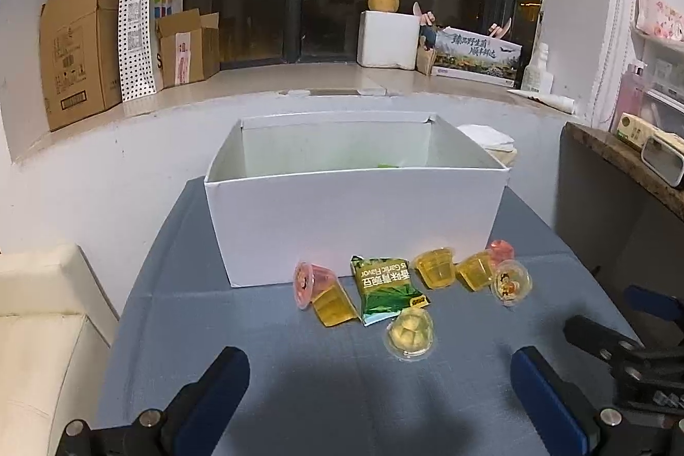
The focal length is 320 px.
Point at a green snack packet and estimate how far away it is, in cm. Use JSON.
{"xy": [388, 288], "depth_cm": 29.7}
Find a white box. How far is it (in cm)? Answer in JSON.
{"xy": [354, 215], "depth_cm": 28.1}
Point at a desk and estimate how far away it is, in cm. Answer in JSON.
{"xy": [336, 442], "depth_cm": 19.8}
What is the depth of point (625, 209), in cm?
94.2
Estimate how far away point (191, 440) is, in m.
0.062
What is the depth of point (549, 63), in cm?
72.1
